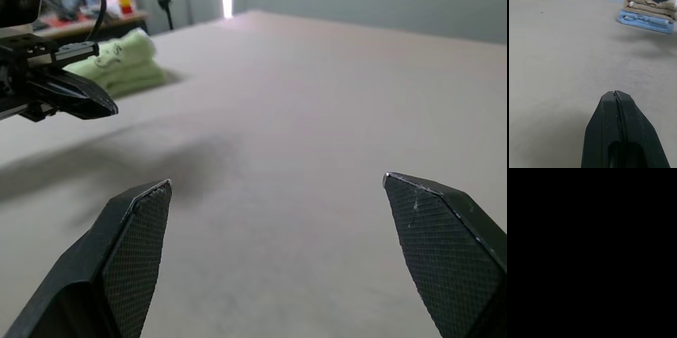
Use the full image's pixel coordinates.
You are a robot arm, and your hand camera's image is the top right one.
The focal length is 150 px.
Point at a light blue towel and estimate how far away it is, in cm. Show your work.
Position in the image: (647, 22)
Edge pixels: (617, 15), (673, 28)
Apparent size = √((673 − 617)² + (28 − 15)²) = 57 px
True size ≈ 16.3 cm
Depth = focal length × true size / apparent size = 150 × 16.3 / 57 = 42.9 cm
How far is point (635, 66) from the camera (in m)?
0.27
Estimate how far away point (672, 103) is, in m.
0.21
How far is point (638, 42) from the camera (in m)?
0.35
